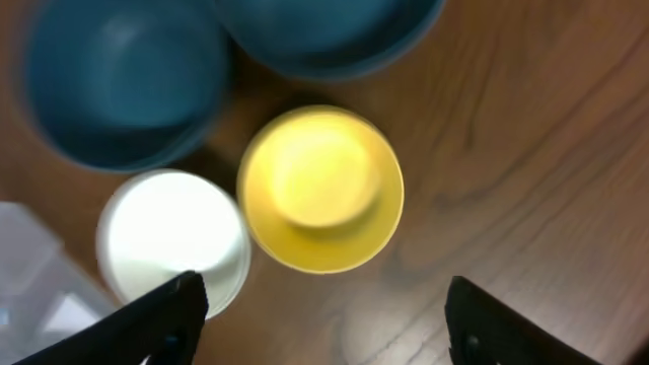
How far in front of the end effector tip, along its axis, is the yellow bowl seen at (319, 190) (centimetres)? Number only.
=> 18.6
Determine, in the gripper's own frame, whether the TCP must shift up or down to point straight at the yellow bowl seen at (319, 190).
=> down
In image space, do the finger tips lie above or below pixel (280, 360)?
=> above
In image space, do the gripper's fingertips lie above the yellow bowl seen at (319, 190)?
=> no
